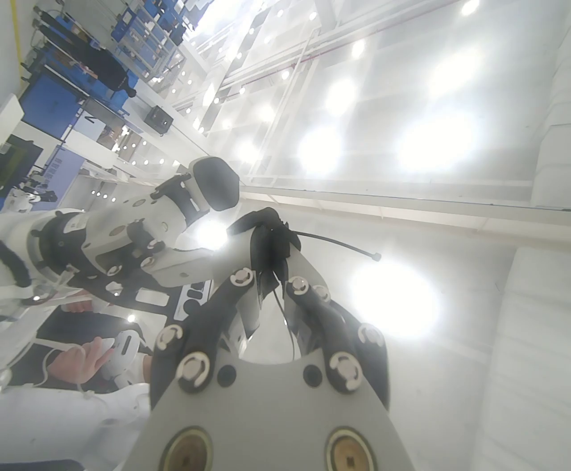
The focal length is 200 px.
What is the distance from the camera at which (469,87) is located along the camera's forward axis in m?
5.178

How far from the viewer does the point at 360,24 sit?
25.061ft

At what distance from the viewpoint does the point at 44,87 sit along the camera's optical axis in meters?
4.168

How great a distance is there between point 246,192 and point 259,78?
21.160ft

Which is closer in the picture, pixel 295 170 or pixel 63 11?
pixel 63 11

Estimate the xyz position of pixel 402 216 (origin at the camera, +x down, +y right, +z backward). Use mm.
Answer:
(-437, 3294, -5116)

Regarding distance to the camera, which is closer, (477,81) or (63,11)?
(63,11)

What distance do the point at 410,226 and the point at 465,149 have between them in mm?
2195

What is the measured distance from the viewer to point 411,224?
5.208 m

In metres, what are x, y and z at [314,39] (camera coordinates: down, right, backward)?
(-8.542, 1.738, -8.730)

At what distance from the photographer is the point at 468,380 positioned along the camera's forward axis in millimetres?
4032

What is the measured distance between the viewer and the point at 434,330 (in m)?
4.478

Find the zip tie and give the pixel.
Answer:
[376,257]

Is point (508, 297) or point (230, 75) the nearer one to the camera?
point (508, 297)

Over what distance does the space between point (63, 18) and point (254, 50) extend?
31.627ft

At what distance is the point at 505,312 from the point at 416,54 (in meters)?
7.565

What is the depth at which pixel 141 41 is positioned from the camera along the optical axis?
4.295 metres

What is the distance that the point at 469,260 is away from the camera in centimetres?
445.8
